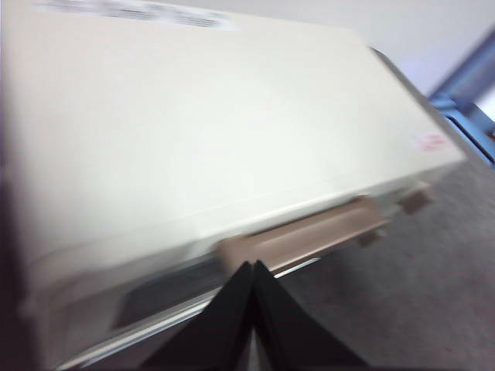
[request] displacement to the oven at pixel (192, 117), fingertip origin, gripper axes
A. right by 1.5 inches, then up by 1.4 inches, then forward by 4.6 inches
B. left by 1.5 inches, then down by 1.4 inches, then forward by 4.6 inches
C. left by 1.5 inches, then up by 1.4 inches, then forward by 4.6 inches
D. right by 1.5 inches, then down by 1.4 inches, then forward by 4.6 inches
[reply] C
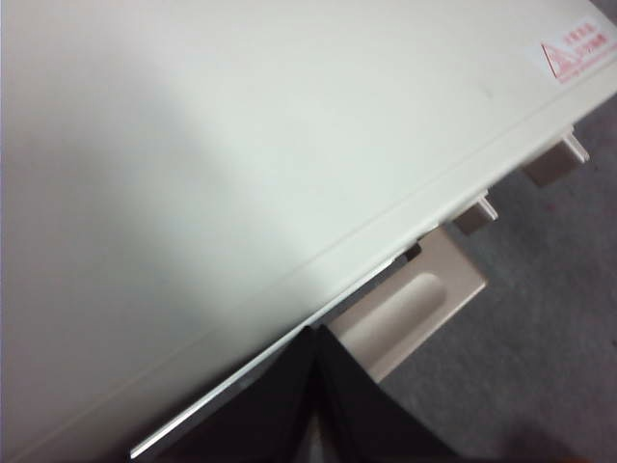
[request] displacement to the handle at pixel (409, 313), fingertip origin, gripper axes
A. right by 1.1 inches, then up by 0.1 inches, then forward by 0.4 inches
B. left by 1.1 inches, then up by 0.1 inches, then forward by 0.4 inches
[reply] A
